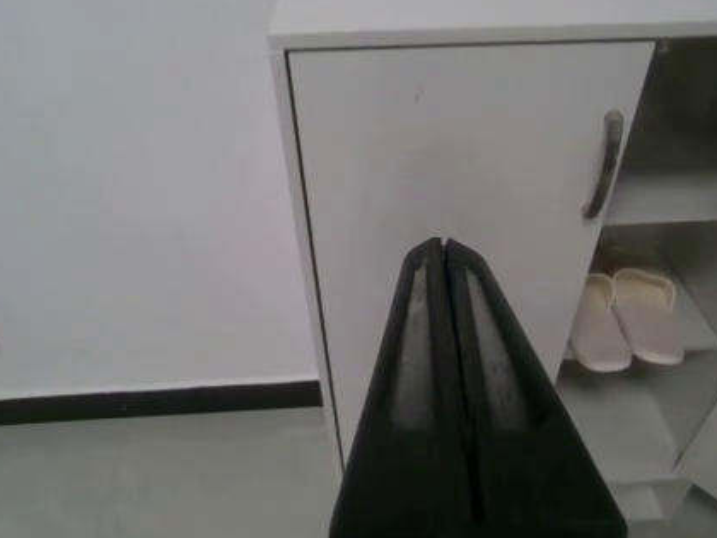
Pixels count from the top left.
[request] I need the actual distance from the spot at pixel (169, 135) to the spot at pixel (285, 403), not the on-screen one. Use millimetres. Digits only.
[reply] 530
[request] Which is closer: the spot at pixel (321, 496), the spot at pixel (591, 147)?
[reply] spot at pixel (591, 147)
[request] please estimate depth for the spot at pixel (285, 403)
Use millimetres. Digits only.
[reply] 1018
